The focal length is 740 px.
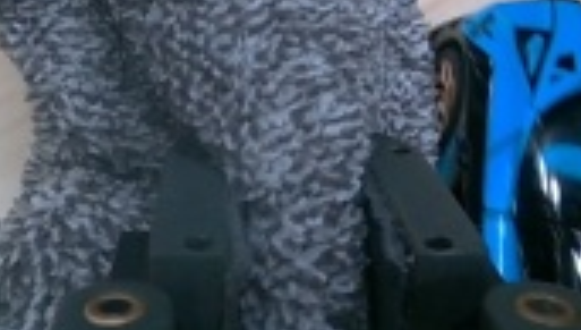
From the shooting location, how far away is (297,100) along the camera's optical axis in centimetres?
7.8

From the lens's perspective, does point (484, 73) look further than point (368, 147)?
Yes

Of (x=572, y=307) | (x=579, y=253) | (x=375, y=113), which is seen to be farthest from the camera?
(x=579, y=253)

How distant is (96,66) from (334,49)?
28 mm

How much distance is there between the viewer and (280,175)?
7.8 centimetres

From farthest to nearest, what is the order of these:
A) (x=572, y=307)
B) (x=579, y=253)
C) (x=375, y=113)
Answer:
(x=579, y=253)
(x=375, y=113)
(x=572, y=307)

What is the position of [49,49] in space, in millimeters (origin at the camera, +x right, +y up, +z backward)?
(-29, 14, -84)

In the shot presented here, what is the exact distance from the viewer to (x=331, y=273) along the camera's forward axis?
0.257 ft

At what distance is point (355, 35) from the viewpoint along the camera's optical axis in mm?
82

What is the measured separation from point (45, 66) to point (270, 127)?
29mm

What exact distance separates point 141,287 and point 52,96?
0.031m

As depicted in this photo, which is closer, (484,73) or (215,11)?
(215,11)

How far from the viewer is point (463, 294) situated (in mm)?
72

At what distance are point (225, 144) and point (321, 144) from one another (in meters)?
0.010

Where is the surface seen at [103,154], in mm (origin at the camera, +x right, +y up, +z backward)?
(-23, 1, -88)

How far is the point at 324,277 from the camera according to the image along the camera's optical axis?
0.078 meters

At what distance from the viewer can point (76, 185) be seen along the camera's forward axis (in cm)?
8.8

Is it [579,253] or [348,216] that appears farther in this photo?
[579,253]

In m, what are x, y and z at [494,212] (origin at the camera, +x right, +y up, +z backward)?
(0.039, -0.009, -0.147)

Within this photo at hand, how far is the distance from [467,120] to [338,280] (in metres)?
0.085

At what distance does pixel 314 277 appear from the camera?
7.8cm

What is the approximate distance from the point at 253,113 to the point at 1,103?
0.319 ft

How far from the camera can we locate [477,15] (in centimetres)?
17.1
